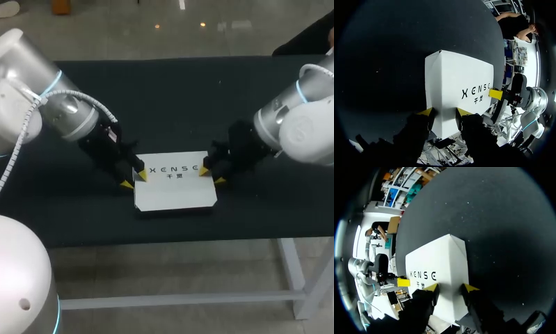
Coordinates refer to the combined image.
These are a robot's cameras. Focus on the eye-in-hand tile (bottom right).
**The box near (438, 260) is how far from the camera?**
about 0.109 meters

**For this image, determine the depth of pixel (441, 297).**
about 0.102 meters

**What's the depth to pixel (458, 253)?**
about 0.109 meters

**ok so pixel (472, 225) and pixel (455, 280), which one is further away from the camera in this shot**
pixel (472, 225)

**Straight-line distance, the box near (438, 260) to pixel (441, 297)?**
about 0.059 meters

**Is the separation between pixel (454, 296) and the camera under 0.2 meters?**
yes

